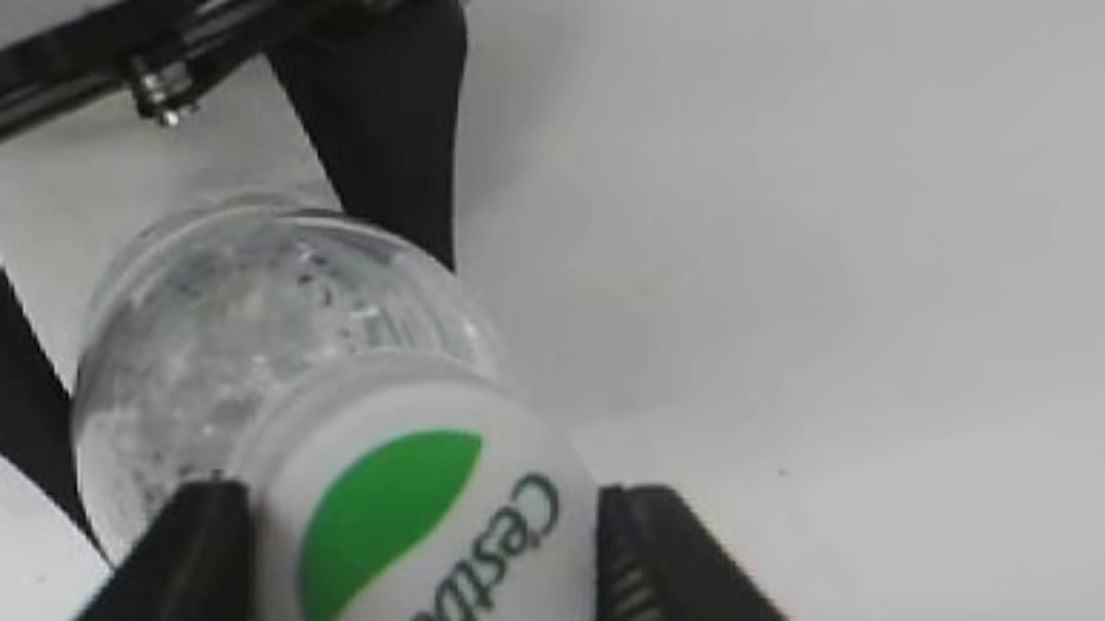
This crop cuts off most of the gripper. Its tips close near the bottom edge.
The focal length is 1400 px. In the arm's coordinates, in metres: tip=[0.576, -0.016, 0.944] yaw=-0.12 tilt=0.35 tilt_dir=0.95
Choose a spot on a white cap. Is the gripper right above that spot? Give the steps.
White cap: pixel (422, 588)
Where the gripper would land: (428, 595)
Offset right in the picture: about -0.003 m
Offset up in the picture: about 0.005 m
Picture right, in the arm's axes = (cos(yaw), sin(yaw)) = (cos(-0.12), sin(-0.12)) = (0.993, -0.120)
Picture up, in the arm's axes = (-sin(yaw), cos(yaw)) = (0.120, 0.993)
Move = offset right * picture right + offset up * picture up = -0.003 * (0.993, -0.120) + 0.005 * (0.120, 0.993) = (-0.002, 0.005) m
New position = tip + move = (0.576, -0.016) + (-0.002, 0.005) = (0.574, -0.011) m
Length of the move = sqrt((-0.002)^2 + 0.005^2) = 0.005 m
Lined up (within 0.02 m)? 0.005 < 0.02, so yes
